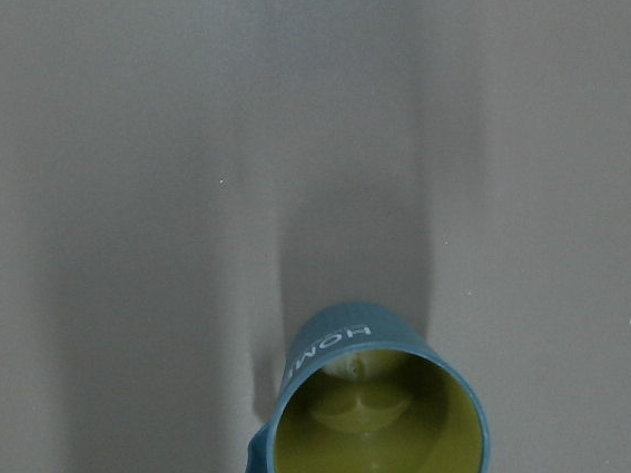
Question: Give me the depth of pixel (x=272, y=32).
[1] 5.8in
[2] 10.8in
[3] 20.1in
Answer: 2

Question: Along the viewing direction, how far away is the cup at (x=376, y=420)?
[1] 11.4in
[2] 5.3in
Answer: 1

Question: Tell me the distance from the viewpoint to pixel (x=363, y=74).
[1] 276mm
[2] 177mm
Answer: 1

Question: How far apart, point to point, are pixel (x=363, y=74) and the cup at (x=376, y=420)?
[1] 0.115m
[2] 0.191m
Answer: 2

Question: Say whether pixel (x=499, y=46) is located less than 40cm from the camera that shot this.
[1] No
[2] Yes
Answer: 2

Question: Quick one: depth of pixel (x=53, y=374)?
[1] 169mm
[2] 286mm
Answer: 2

